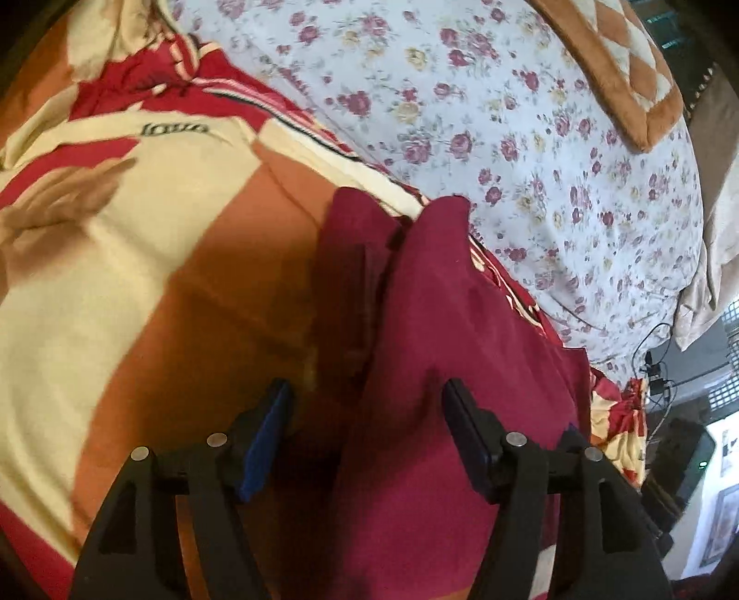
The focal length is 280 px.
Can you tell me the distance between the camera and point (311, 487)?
10.2 cm

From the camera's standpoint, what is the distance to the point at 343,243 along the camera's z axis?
5.55 inches

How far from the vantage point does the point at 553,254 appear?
31.9 cm

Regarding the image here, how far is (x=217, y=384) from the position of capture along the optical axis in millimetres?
101

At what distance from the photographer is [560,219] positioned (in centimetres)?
30.2

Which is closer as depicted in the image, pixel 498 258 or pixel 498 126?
pixel 498 126

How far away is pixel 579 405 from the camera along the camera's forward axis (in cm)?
25.6

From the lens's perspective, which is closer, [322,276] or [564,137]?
[322,276]

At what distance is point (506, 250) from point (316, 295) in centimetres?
28.1

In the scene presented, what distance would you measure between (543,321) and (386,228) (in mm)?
349

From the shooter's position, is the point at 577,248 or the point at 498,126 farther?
the point at 577,248

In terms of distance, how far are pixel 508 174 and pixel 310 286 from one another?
0.855 ft

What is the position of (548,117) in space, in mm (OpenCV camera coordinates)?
(222, -240, 240)

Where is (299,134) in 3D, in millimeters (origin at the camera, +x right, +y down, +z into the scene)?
(-62, -157, 214)

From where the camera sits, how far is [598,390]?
1.403ft

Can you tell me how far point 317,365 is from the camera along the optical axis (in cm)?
12.7

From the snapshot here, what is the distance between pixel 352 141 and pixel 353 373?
23.5cm

